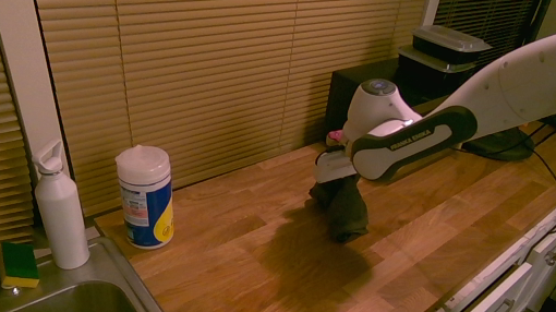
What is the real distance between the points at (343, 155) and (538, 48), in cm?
44.6
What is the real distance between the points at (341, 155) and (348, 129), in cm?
7.0
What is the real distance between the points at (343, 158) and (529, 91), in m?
0.423
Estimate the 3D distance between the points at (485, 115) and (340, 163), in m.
0.367
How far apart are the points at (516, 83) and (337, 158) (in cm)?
41.4
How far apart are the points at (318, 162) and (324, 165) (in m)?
0.014
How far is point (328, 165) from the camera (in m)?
0.969
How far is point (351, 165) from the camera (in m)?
1.005
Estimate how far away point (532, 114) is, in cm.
62.5
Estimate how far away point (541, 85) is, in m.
0.588
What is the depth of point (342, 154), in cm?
97.7
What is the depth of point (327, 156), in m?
0.967
